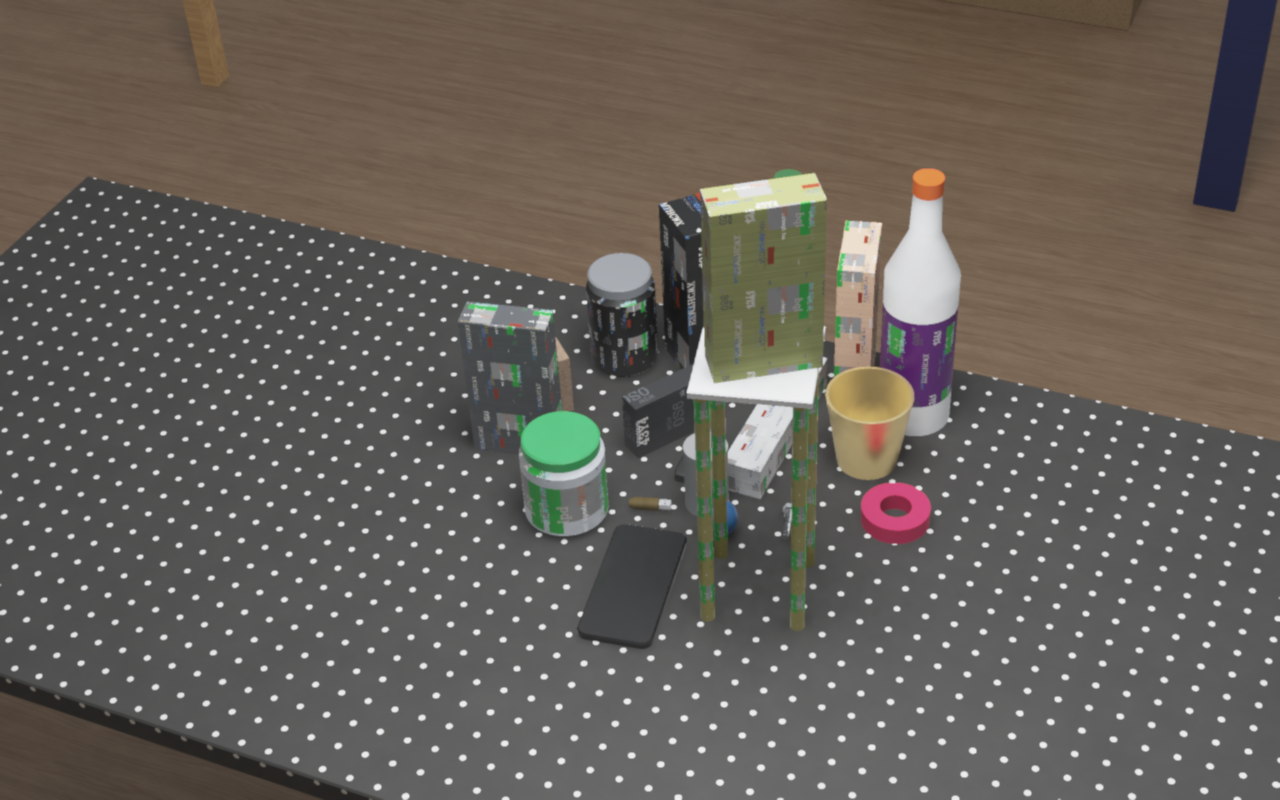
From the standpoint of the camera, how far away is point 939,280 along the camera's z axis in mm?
1878

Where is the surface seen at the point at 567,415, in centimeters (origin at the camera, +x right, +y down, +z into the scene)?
(-7.2, 1.5, 189.5)

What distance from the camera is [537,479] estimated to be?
73.24 inches

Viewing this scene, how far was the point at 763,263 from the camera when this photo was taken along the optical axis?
5.106 ft

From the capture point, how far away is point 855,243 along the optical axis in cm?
196.3

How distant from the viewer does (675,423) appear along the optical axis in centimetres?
199.6

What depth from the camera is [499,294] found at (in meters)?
2.219

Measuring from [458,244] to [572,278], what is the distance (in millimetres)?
250

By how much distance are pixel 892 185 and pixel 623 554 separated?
1.962 m

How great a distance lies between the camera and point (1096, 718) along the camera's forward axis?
67.11 inches

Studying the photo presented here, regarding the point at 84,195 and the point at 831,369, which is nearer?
the point at 831,369

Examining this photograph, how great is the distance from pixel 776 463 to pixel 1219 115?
1843 millimetres

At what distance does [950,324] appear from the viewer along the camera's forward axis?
1918 mm

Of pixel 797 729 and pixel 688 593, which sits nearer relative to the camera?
pixel 797 729

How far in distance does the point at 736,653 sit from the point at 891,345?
14.68 inches

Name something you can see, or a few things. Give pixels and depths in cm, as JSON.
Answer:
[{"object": "plug", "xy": [649, 503], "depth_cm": 192.6}, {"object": "jar", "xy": [622, 315], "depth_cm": 203.2}]

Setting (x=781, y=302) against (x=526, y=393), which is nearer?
(x=781, y=302)

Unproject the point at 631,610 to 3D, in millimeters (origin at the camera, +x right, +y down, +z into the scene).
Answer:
(-8, 201, 1818)
